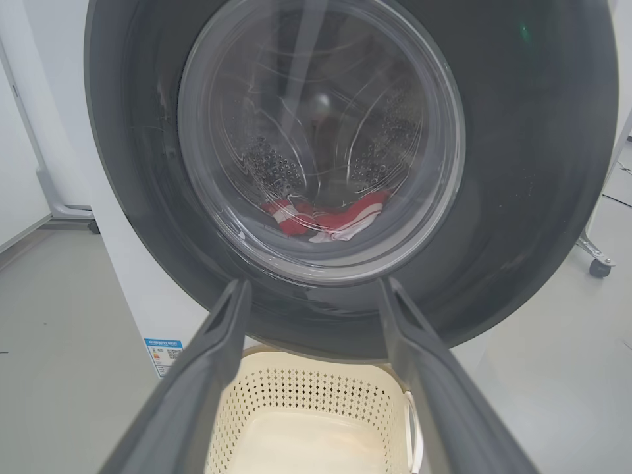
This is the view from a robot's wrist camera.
[request] From this vantage point, how far off is the surface at (586, 420) (inches)?
[reply] 24.1 inches.
[request] For this photo, is the surface at (142, 301) or the surface at (91, 188) closer to the camera?
[reply] The surface at (91, 188).
[request] The surface at (550, 365) farther than the surface at (41, 339) by (inches)?
[reply] 6.8 inches.
